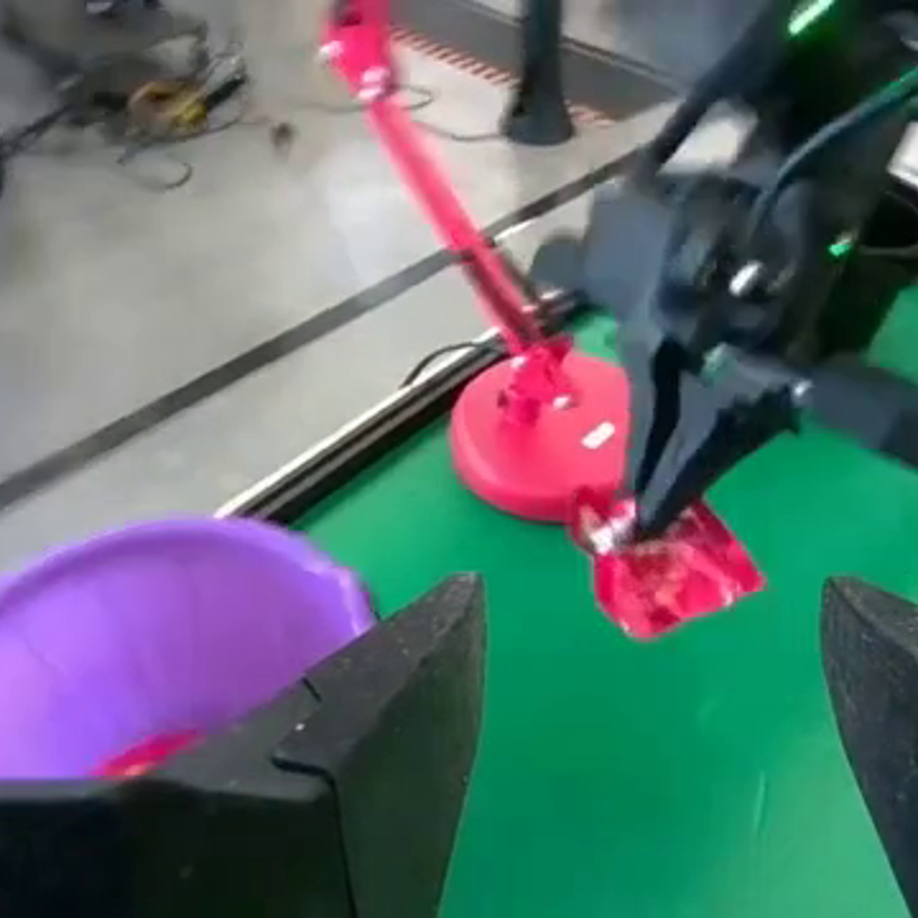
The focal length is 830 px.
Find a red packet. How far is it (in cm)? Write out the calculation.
Location: (671, 577)
Edges: (595, 574), (720, 522)
Size in pixels = √((720 - 595)² + (574 - 522)²) = 135 px
True size ≈ 5.8 cm
Depth = focal length · true size / size in pixels = 830 · 5.8 / 135 = 35.7 cm
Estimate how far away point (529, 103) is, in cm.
269.1
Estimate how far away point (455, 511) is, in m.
0.535
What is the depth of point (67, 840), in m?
0.035
